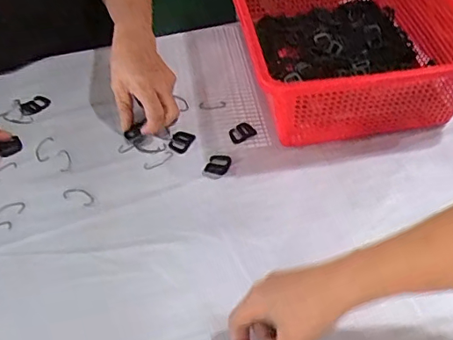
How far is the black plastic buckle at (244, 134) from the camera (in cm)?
62.5
